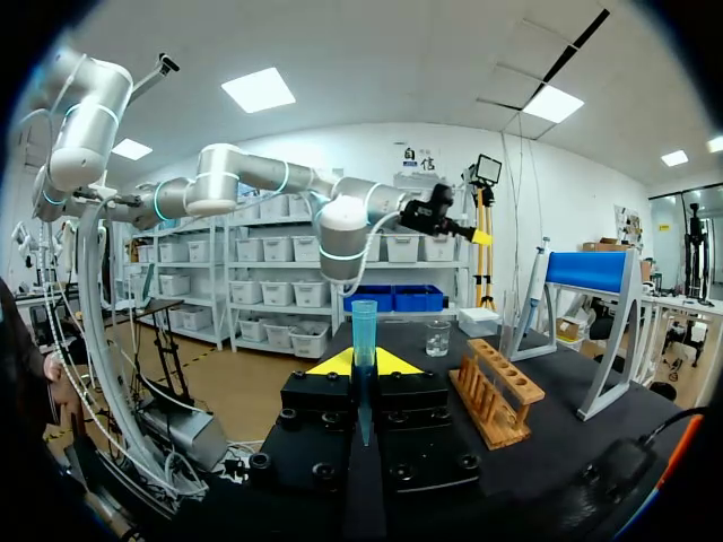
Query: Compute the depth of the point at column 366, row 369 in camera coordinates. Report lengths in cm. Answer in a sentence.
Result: In camera coordinates, the point at column 366, row 369 has a depth of 10.1 centimeters.
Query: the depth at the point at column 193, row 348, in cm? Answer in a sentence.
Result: The range from the camera to the point at column 193, row 348 is 205.6 centimeters.
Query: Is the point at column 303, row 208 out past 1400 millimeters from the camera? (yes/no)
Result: yes
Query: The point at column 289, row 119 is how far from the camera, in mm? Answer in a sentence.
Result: Measured from the camera, the point at column 289, row 119 is 2351 millimeters away.
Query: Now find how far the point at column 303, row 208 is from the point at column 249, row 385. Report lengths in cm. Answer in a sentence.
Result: A string stretched from the point at column 249, row 385 to the point at column 303, row 208 would measure 161.2 centimeters.
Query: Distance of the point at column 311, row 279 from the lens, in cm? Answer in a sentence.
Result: The z-distance from the camera to the point at column 311, row 279 is 251.5 centimeters.
